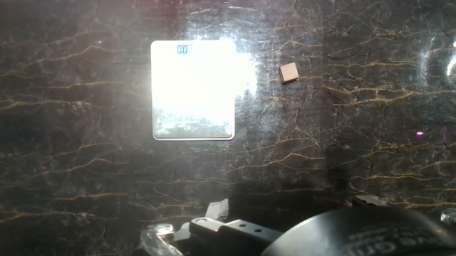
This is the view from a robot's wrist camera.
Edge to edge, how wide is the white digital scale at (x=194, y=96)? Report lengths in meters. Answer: Around 0.11 m across.
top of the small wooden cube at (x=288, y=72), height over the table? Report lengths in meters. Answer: Its top is 0.02 m up.
